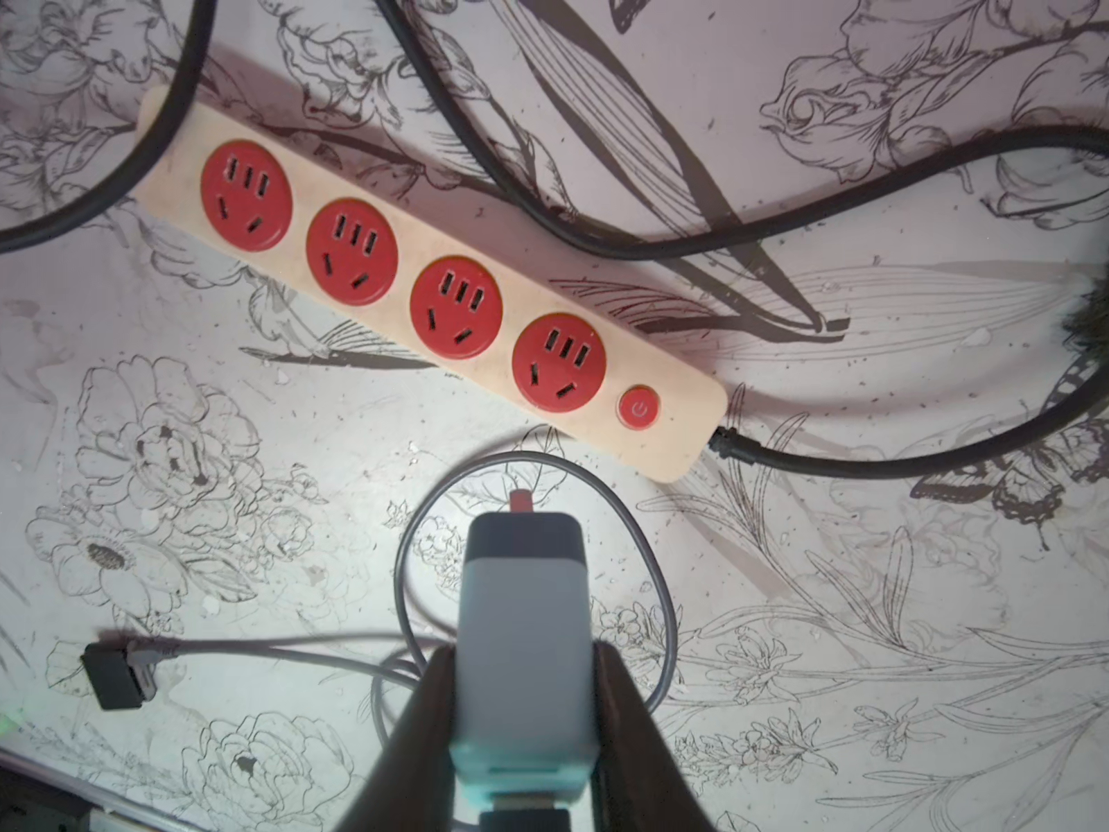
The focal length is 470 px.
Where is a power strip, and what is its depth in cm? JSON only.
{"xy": [231, 186], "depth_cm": 17.7}
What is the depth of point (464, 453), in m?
0.23
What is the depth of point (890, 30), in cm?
16.9
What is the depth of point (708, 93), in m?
0.18
